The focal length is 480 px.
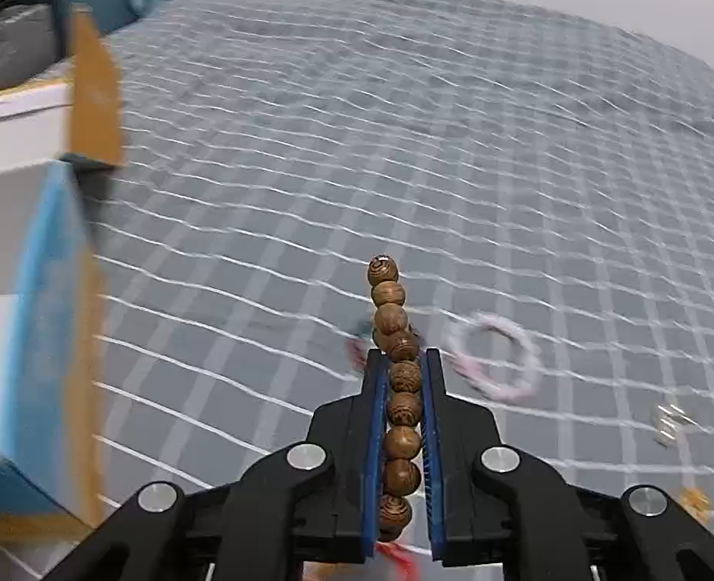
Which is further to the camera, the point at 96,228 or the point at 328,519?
the point at 96,228

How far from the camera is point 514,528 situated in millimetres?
62

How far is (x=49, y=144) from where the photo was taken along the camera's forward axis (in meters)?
0.469

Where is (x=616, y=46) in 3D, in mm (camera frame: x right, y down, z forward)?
(546, -517, 808)

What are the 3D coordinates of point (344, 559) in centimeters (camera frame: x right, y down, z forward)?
(-0.3, 4.2, 6.6)

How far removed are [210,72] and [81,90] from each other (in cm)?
44.4

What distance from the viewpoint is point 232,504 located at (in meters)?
0.066

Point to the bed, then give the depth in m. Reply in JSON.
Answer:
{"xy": [550, 210], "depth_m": 0.489}

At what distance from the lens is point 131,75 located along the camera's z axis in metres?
0.693

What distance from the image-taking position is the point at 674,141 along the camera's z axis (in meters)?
0.662

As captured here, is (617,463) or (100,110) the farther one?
(100,110)

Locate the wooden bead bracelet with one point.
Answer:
(397, 357)

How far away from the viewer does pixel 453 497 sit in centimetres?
7.0

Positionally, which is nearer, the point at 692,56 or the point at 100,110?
the point at 100,110

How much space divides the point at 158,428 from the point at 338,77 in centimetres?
61.6

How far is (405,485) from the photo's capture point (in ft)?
0.312

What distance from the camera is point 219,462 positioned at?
0.273m

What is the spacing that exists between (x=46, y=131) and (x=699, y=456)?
72.9 cm

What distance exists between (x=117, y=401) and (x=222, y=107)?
47.6 centimetres
